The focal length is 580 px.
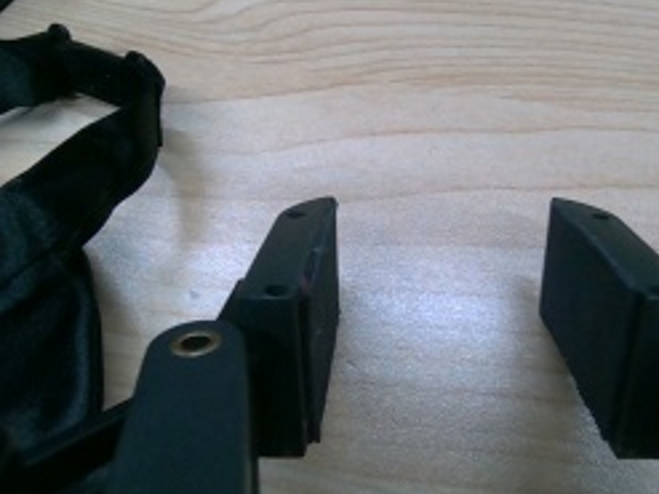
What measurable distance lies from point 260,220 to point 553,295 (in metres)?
0.060

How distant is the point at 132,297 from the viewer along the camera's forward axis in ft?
0.380

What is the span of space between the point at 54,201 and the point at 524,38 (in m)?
0.112

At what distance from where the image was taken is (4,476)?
0.057 m

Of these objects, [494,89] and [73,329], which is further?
[494,89]

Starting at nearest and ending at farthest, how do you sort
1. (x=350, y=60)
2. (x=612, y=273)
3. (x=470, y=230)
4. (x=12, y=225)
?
(x=612, y=273) → (x=12, y=225) → (x=470, y=230) → (x=350, y=60)

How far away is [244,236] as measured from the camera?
0.394 feet

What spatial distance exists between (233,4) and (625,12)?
104 millimetres

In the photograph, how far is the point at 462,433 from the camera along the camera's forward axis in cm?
9.8

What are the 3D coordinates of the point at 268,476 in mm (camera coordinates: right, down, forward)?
(-10, 38, 98)

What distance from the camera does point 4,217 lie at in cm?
9.5

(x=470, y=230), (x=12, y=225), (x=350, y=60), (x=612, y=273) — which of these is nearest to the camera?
(x=612, y=273)

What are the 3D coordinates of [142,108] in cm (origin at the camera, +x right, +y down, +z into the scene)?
(-3.5, -2.6, 11.3)

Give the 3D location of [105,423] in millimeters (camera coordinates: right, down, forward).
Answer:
(-24, 19, 67)

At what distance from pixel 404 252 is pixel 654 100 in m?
0.073

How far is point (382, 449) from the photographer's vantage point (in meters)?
0.098

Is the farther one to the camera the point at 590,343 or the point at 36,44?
the point at 36,44

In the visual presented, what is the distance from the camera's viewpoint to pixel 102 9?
157 mm

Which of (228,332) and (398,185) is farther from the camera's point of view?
(398,185)

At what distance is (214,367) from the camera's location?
6.6 cm

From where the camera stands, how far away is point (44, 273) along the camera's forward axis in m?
0.098

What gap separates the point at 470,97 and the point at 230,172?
0.190 feet
